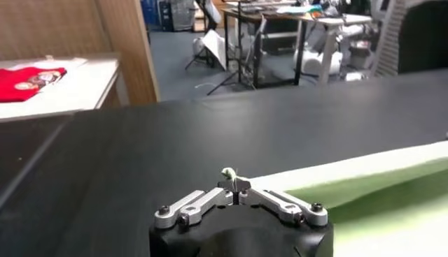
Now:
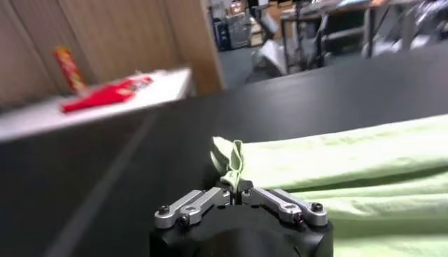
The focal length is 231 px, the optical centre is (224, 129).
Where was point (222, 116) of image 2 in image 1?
[141, 142]
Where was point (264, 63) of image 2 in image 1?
[205, 53]
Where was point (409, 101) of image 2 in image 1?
[317, 147]
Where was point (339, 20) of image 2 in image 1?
[276, 23]
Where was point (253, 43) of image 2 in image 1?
[195, 28]
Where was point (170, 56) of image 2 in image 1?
[96, 39]
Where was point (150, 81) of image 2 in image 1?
[65, 74]
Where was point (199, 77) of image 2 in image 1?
[129, 69]
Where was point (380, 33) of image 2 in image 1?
[309, 42]
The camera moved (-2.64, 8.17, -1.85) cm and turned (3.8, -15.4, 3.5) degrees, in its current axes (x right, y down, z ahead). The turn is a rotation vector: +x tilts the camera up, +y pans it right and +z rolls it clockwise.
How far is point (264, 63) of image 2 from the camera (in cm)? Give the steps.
In image 1: (205, 53)
Lens distortion: small
Without the rotation = (205, 53) rotated by (-3.8, 15.4, -3.5) degrees = (263, 68)
Parallax in y = 68 - 63 = 5 px, too small to triangulate
Depth by eye ~ 361.9 cm
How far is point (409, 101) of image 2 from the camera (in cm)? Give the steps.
In image 1: (317, 147)
Lens distortion: small
Without the rotation = (317, 147) rotated by (-3.8, 15.4, -3.5) degrees = (403, 158)
Parallax in y = 158 - 101 = 57 px
Pixels from centre = 158 - 129 = 29 px
Depth = (focal length * move down - pixels from centre * move ahead) / parallax = (231 * 8.17 - 29 * (-1.85)) / 57 = (1887.27 - (-53.65)) / 57 = 1940.92 / 57 = 34.1 cm
